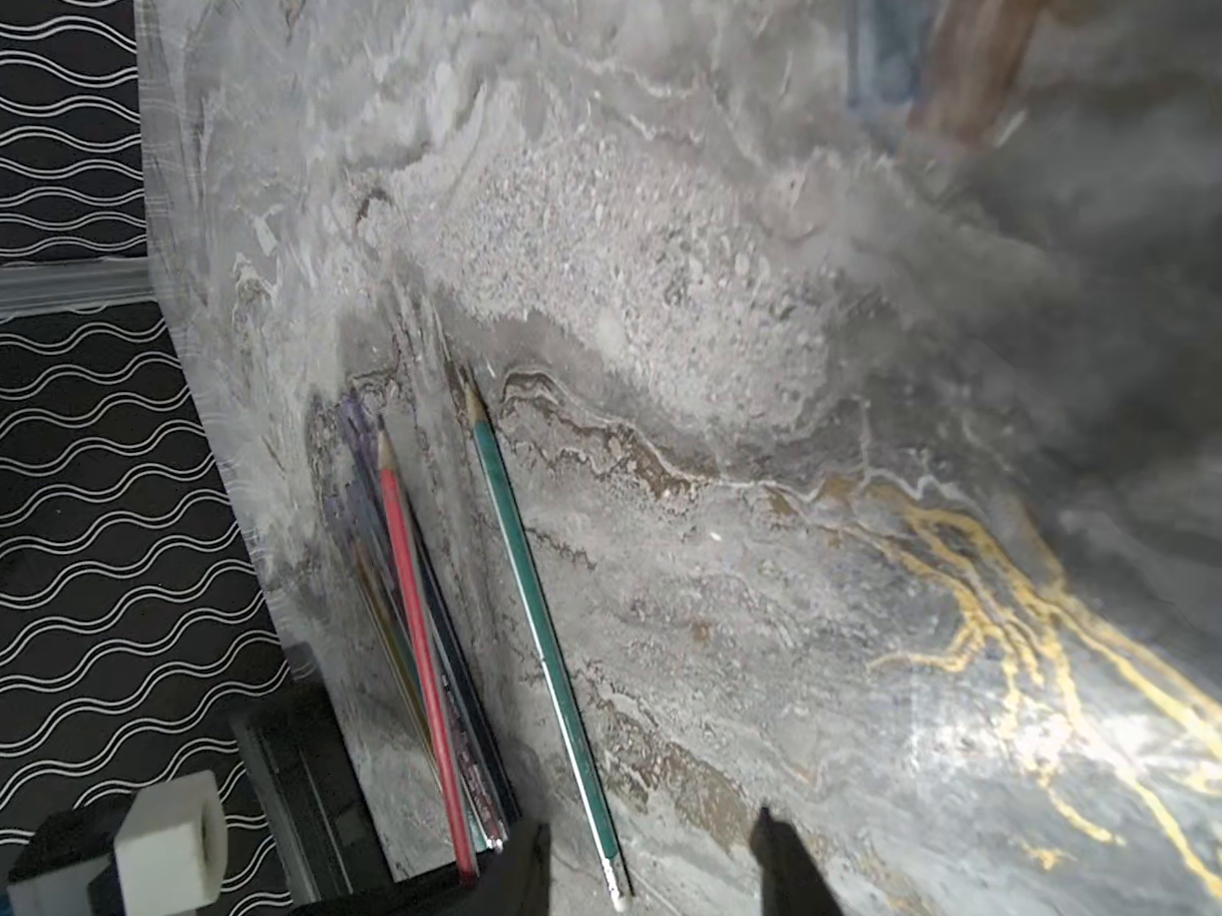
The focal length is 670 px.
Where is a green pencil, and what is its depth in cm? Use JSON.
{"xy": [476, 408], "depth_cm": 22.5}
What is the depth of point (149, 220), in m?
0.641
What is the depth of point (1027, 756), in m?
0.115
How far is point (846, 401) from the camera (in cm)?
12.3
